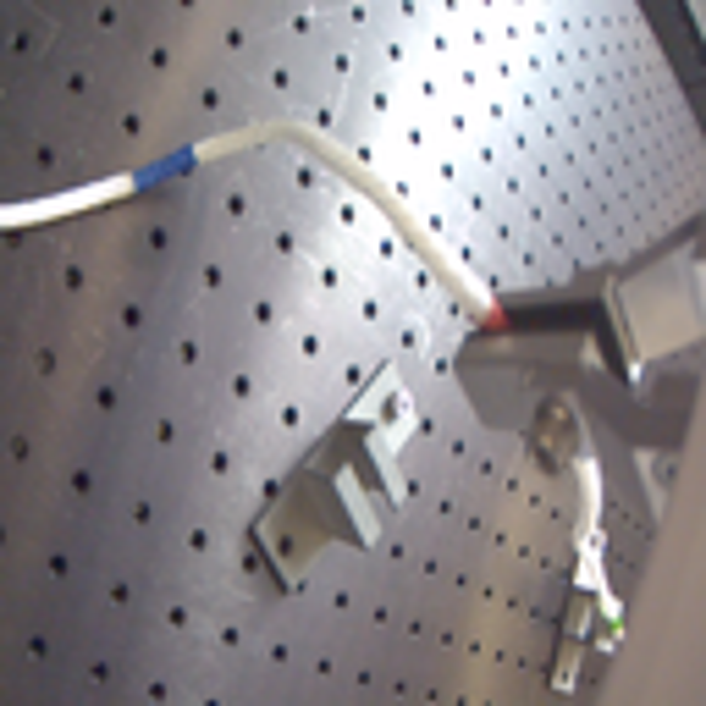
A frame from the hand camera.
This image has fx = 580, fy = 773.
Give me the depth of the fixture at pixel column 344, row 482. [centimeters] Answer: 21.9 cm
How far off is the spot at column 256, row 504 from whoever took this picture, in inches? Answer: 8.9 in
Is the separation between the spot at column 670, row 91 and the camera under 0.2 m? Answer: no
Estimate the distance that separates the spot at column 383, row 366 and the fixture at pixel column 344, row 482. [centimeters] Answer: 5.7 cm
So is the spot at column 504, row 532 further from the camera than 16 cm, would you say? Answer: yes
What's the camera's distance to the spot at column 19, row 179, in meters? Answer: 0.174 m
